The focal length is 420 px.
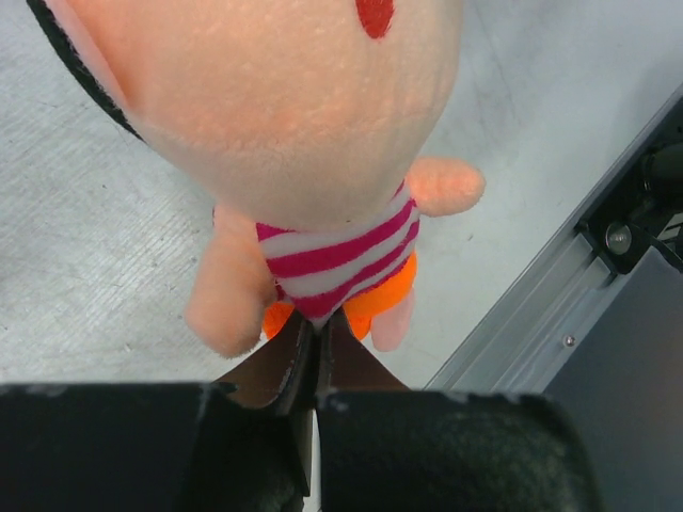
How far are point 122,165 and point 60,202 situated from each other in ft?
0.145

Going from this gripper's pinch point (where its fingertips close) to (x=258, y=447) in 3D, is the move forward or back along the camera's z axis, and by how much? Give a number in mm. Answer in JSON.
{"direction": "back", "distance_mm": 99}

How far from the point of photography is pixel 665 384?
403mm

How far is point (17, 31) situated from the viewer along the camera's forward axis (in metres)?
0.260

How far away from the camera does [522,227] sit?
0.360m

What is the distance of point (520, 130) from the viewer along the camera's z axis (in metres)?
0.360

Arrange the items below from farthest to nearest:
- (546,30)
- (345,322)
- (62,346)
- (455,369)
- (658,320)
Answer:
(658,320) → (546,30) → (455,369) → (62,346) → (345,322)

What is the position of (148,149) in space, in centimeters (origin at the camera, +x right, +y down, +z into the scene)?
(-12.8, -7.4, 28.0)

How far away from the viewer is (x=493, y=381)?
35.0cm

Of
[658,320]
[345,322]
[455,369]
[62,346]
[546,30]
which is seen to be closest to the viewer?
[345,322]

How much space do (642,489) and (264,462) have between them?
488 mm

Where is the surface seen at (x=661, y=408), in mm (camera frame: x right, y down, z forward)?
(311, 142, 401)

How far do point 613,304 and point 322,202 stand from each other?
388 millimetres

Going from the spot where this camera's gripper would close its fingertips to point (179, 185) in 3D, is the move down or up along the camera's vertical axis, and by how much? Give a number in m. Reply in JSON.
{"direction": "up", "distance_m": 0.069}

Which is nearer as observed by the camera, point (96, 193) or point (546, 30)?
point (96, 193)

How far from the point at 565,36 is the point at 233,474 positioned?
1.491 ft

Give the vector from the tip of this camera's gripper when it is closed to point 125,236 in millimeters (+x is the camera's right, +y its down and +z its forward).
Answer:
(-136, -33, 126)

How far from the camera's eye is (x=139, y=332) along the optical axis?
0.277m

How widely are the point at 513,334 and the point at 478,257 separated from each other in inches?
2.91

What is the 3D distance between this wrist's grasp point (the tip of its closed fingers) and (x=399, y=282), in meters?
0.031

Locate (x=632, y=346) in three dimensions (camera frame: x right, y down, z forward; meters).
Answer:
(0.277, 0.081, 0.392)

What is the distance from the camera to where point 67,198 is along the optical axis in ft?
0.874

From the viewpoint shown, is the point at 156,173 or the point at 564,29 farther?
the point at 564,29

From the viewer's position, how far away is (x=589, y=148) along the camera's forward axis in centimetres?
38.1

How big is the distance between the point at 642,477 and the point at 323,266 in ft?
1.475

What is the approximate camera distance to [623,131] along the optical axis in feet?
1.288

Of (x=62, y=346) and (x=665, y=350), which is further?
(x=665, y=350)
